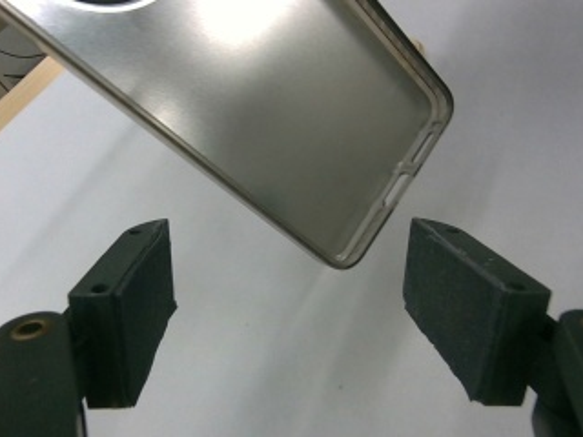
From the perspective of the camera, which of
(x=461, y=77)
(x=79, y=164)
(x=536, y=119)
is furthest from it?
(x=79, y=164)

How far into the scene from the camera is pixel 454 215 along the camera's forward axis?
0.206 meters

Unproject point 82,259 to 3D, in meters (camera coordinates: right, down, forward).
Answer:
(-0.130, 0.025, 0.234)

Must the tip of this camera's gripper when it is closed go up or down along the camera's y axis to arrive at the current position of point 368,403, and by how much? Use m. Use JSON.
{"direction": "down", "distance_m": 0.068}

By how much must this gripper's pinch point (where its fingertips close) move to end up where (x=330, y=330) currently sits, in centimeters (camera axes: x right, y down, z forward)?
(1.8, 4.4, 7.0)

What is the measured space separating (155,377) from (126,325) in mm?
136

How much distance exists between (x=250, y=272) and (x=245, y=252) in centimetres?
1.3

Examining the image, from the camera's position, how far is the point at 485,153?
224mm

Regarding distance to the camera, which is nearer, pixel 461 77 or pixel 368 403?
pixel 368 403

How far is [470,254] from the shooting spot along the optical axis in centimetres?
8.5

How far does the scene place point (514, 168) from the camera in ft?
0.705

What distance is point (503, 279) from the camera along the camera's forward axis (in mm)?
74

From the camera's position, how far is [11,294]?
22.9cm

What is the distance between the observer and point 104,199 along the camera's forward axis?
261 mm

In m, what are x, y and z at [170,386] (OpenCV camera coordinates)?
(-0.057, 0.079, 0.181)

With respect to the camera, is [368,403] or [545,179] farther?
[545,179]

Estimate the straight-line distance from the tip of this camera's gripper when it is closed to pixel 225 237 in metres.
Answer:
0.117

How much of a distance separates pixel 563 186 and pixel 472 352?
0.165 m

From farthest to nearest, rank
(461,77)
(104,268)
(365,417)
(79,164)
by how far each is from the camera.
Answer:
(79,164)
(461,77)
(365,417)
(104,268)

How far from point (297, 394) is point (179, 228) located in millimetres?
118

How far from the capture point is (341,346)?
0.587 ft

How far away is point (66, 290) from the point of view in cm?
22.4

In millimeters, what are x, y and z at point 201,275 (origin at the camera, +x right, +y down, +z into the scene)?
(-50, 31, 213)

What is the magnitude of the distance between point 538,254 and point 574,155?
63 millimetres

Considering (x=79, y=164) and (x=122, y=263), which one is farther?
(x=79, y=164)

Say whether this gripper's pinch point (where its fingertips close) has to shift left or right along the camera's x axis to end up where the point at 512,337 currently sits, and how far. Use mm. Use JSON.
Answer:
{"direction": "right", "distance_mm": 39}
